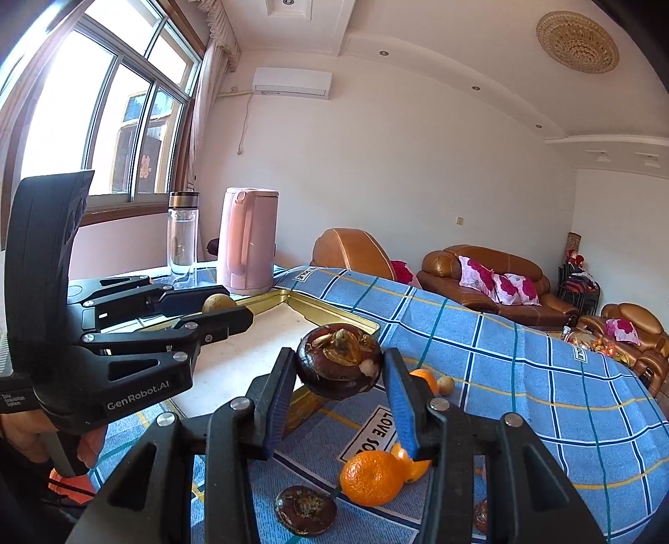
Operator: Is the distance from the camera to pixel (537, 381) greater than the distance to the mangosteen at (339, 368)? Format: JSON
Robot: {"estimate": true}
Operator: How much farther away does pixel (448, 201) sit than pixel (251, 128)? Report lengths in m. Format: JSON
Robot: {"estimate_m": 0.47}
Operator: What's the depth to pixel (487, 169)? Report lengths in m. Format: JSON
Robot: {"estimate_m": 2.53}
Operator: At what distance from the camera does pixel (300, 182) appear? Report lengths in m. Format: JSON
Robot: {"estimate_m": 2.41}
